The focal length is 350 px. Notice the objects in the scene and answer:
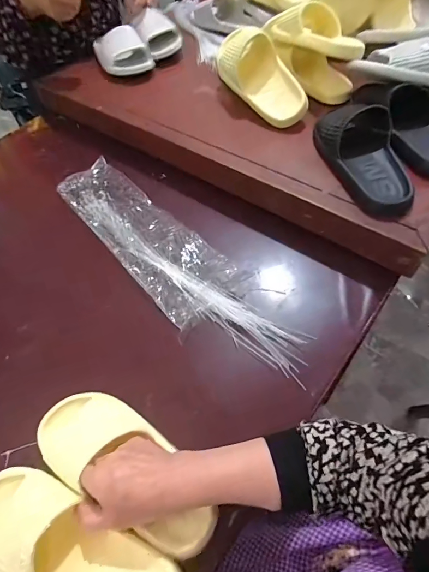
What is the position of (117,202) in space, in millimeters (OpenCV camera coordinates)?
(-199, -170, 706)

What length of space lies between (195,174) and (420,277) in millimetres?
1210

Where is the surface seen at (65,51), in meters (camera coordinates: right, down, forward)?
(-0.400, -0.630, 0.927)

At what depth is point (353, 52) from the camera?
2.140 feet

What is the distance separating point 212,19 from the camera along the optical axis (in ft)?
3.131

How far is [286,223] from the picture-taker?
0.635 meters

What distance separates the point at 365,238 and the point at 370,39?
491 mm

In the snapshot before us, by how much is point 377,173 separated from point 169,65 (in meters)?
0.633

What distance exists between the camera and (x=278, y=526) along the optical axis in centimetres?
52.2

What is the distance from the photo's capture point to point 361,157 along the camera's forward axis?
59.6 cm

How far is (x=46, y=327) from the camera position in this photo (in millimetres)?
519

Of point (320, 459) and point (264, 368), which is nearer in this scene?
point (320, 459)

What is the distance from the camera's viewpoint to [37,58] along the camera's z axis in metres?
0.918

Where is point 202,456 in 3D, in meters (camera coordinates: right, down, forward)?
(-0.013, 0.184, 0.374)

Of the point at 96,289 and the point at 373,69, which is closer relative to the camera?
the point at 96,289

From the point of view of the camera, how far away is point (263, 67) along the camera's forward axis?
2.246 feet

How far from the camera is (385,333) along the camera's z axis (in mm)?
1416

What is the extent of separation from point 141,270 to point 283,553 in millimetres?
483

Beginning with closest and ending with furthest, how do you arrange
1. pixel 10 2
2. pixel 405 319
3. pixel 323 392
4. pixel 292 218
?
pixel 323 392
pixel 292 218
pixel 10 2
pixel 405 319

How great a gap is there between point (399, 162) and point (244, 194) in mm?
268

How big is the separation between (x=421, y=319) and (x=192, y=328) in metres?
1.186

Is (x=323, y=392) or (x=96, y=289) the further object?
(x=96, y=289)

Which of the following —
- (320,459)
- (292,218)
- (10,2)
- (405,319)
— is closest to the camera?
(320,459)
